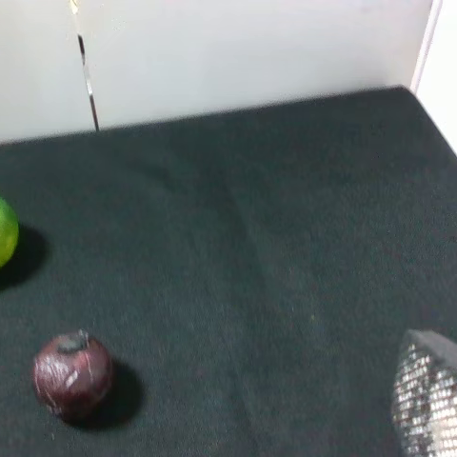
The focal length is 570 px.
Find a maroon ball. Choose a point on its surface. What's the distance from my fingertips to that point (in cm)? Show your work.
Where the fingertips would meet: pixel (177, 379), depth ~ 12.0 cm
Maroon ball: pixel (73, 367), depth ~ 40.1 cm
Forward = object depth - fingertip depth = 40.1 - 12.0 = 28.1 cm
Right of the fingertips ~ -6.1 cm
Down from the fingertips ~ 6.3 cm
Straight-line distance = sqrt(forward**2 + right**2 + down**2) = sqrt(28.1**2 + (-6.1)**2 + 6.3**2) = 29.4 cm
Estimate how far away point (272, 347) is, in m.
0.453
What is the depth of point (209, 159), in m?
0.623
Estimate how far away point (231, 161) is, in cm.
61.8
